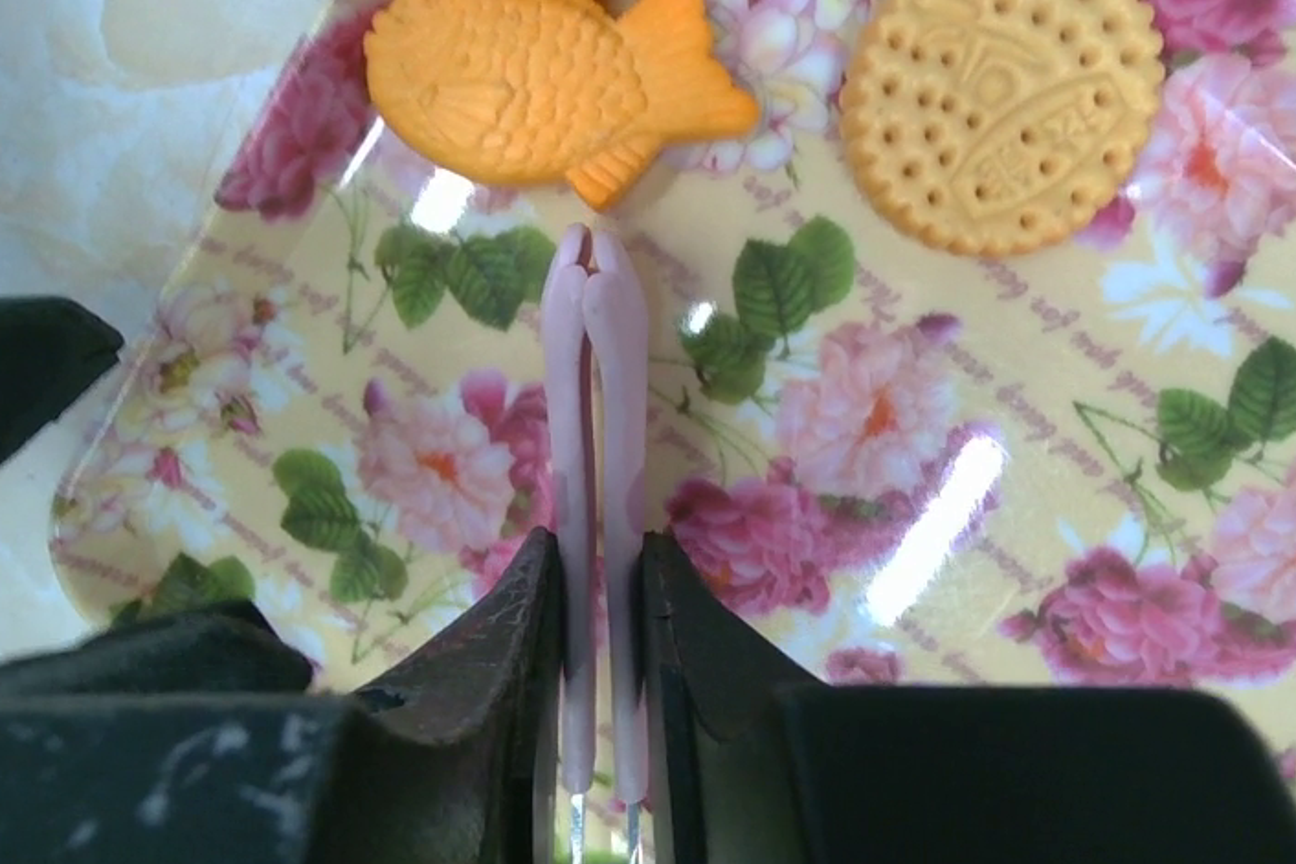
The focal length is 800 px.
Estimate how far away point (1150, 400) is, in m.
0.138
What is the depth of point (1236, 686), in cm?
14.7
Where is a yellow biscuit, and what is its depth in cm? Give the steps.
Location: (1003, 83)
Edges: (843, 124), (1150, 124)
Apparent size = 1150 - 843 = 307 px
True size: about 4.6 cm
Distance from the camera = focal length * true size / apparent size = 800 * 4.6 / 307 = 12.0 cm
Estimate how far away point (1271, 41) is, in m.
0.118
